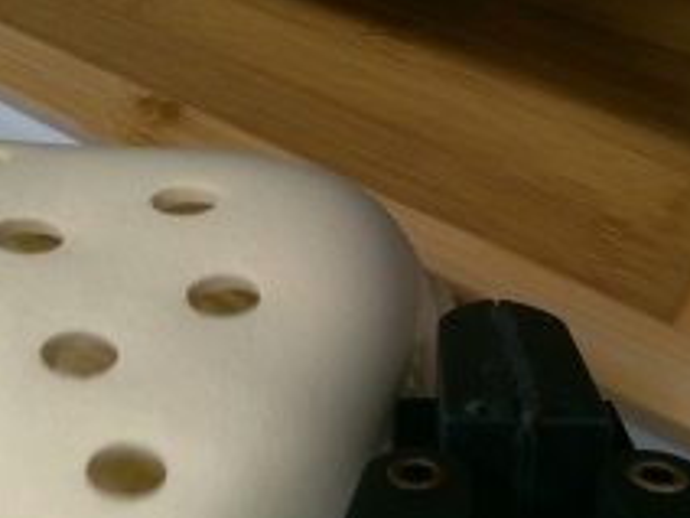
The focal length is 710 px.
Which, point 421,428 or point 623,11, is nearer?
point 421,428

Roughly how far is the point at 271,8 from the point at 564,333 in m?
0.170

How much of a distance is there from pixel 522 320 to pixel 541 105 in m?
0.110

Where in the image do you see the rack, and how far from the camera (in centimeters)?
[519,112], 18.4 centimeters

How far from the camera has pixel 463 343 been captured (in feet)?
0.283

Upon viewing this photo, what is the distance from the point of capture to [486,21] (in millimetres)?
206

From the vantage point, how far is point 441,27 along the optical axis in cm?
20.8

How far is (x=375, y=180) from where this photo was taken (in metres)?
0.180

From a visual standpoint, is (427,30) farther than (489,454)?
Yes

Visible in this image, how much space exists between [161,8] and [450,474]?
204 mm

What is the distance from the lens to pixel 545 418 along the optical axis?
7.1 cm

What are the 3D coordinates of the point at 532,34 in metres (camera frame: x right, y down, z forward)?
(0.053, -0.063, 0.199)

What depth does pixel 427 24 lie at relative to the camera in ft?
0.686

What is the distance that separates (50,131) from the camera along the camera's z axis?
0.216m

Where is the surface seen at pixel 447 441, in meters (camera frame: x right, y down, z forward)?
(0.011, 0.019, 0.073)

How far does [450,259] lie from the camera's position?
158mm

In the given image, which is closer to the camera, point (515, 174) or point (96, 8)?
point (515, 174)

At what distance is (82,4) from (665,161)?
186mm
